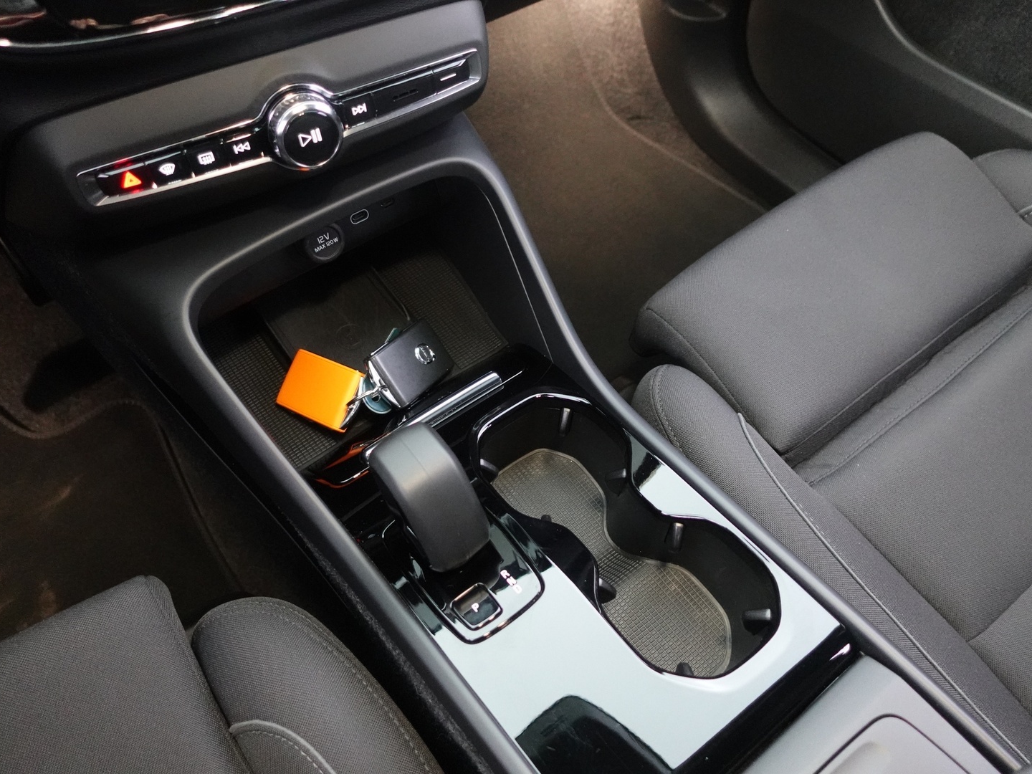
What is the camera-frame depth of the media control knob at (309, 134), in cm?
42.3
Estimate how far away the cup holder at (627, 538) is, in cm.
45.8
